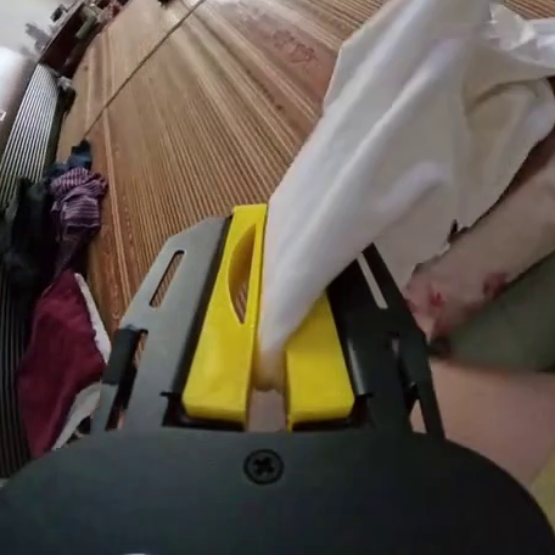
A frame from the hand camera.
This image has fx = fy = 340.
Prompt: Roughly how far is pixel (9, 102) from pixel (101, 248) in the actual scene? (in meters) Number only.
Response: 1.340

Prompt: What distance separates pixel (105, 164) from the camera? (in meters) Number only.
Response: 0.977

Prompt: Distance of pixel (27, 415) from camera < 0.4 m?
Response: No.

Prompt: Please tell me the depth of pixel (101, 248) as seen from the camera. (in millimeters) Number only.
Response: 870

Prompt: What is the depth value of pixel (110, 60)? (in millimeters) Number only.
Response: 1281

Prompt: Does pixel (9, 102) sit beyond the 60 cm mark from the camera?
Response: Yes.

